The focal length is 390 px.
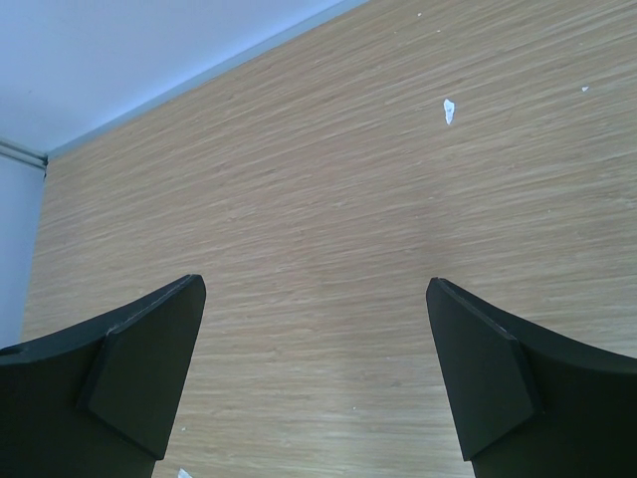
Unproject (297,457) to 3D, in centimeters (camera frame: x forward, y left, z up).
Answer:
(39.3, 2.3, -22.3)

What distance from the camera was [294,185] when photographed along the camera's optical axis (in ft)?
1.563

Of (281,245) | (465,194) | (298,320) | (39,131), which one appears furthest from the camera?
(39,131)

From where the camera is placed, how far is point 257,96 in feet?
1.792

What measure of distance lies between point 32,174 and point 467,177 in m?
0.913

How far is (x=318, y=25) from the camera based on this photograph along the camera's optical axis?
1.705ft

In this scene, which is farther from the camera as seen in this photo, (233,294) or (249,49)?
(249,49)

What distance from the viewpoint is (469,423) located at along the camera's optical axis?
108mm

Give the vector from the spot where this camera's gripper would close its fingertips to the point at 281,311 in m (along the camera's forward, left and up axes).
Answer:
(0.294, 0.041, -0.065)

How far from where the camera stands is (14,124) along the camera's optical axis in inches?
29.51

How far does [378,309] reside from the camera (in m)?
0.388

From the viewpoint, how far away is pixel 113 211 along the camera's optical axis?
0.653 m

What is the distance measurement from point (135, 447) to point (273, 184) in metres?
0.414

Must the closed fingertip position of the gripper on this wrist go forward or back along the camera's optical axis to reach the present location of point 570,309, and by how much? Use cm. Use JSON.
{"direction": "forward", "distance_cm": 16.0}

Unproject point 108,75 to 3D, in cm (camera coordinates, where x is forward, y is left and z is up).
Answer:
(63.4, 34.7, 26.8)

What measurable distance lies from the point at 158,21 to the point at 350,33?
0.271 meters

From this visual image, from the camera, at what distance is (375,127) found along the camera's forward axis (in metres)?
0.438

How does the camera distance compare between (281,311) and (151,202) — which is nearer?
(281,311)

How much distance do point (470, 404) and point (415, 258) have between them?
28.0 cm

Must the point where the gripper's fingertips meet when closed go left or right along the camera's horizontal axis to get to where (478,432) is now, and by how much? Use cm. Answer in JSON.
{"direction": "right", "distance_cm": 4.5}

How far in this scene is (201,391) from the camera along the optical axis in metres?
0.473

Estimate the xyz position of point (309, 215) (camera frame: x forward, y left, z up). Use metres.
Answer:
(0.455, 0.013, 0.027)

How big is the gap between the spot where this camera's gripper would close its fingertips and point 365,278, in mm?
259

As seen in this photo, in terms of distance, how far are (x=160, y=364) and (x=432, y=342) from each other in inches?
11.47

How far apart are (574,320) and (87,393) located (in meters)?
0.339

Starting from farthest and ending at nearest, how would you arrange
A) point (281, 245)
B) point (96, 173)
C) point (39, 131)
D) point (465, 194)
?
1. point (39, 131)
2. point (96, 173)
3. point (281, 245)
4. point (465, 194)

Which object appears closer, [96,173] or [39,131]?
[96,173]
